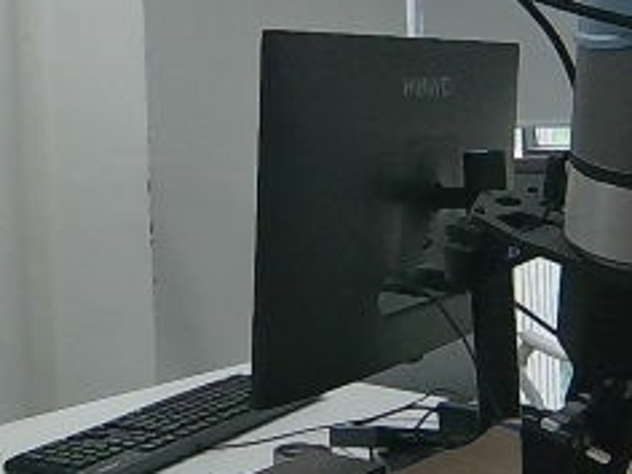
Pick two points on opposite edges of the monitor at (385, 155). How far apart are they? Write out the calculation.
True span ≈ 31.9 cm
Opposite edges: (379, 374), (389, 37)
Span in pixels = sqrt((389 - 379)^2 + (374 - 37)^2) = 337 px
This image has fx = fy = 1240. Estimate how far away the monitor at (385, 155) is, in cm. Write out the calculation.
Depth = focal length * true span / span in pixels = 1240 * 31.9 / 337 = 117.4 cm
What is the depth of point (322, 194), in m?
1.08
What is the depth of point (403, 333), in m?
1.21
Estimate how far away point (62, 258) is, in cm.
264.3
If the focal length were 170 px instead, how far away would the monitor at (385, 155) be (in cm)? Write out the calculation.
Depth = focal length * true span / span in pixels = 170 * 31.9 / 337 = 16.1 cm
